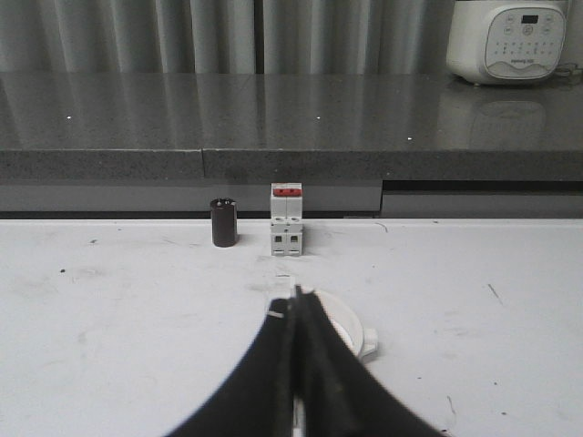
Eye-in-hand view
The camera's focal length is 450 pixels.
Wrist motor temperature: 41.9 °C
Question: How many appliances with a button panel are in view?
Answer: One

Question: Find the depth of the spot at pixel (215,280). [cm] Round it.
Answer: approx. 47 centimetres

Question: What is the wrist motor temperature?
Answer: The wrist motor temperature is 41.9 °C.

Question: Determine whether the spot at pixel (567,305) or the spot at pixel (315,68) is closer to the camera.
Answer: the spot at pixel (567,305)

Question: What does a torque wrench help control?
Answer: How tightly a fastener is turned

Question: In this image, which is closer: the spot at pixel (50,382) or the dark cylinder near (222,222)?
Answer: the spot at pixel (50,382)

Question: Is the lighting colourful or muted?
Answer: Muted and greyish

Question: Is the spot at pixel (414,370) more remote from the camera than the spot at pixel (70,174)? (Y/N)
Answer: N

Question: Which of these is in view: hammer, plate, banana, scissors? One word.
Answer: Plate

